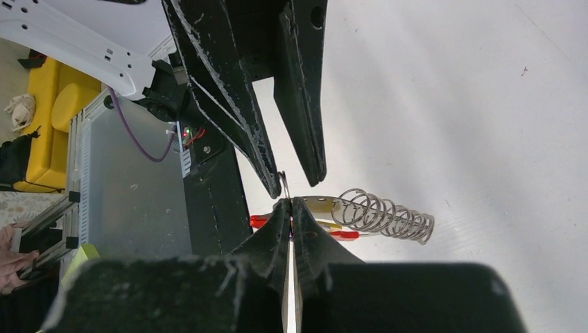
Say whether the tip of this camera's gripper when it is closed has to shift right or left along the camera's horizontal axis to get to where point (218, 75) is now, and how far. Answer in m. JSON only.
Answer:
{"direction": "left", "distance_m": 0.032}

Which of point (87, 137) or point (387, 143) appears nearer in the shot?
point (387, 143)

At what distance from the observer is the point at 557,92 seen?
0.318m

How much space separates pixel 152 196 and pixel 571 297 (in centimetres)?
65.5

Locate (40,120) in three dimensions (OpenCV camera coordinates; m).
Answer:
(-1.817, -0.349, 2.120)

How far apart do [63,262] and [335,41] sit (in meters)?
0.812

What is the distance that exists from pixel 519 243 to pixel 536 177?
0.233 ft

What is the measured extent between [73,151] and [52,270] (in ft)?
1.074

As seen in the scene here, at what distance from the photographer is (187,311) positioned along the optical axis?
3.0 centimetres

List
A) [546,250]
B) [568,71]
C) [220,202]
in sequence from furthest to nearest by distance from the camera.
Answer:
[220,202], [568,71], [546,250]

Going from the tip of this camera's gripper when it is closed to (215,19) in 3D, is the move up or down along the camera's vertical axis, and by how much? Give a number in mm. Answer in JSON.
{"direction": "up", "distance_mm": 79}

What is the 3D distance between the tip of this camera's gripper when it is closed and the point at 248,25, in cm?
9.4

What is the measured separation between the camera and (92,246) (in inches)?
26.68

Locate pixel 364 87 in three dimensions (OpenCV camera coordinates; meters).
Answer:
(0.102, -0.120, 0.438)

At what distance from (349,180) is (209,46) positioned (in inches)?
12.42

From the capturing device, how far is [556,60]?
0.327 meters

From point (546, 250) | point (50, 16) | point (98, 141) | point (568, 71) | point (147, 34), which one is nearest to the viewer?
point (546, 250)

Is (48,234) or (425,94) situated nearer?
(425,94)

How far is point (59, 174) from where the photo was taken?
2006 mm

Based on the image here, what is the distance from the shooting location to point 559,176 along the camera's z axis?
0.299 metres

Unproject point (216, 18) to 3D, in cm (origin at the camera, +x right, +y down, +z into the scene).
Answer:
(-3.2, -6.2, 12.2)

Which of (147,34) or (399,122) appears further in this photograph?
(147,34)

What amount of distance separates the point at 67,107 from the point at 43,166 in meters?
0.428

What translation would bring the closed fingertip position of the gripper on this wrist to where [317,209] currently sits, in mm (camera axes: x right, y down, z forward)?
(15, 6, 28)

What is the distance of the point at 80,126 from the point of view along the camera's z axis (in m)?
0.882

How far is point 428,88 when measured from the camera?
390 mm

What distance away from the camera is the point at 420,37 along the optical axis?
41.4cm
